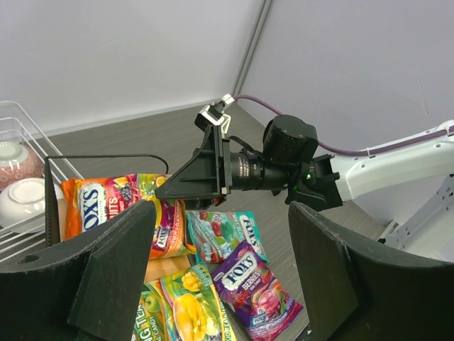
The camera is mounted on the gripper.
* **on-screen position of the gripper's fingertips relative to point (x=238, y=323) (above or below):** Above.
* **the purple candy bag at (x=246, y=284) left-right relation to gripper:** Right.
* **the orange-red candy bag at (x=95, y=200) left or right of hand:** Left.
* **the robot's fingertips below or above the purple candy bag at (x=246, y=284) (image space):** Above.
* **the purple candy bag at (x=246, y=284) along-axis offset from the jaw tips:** 0.09 m.
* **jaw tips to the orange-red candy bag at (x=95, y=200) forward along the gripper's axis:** 0.12 m.
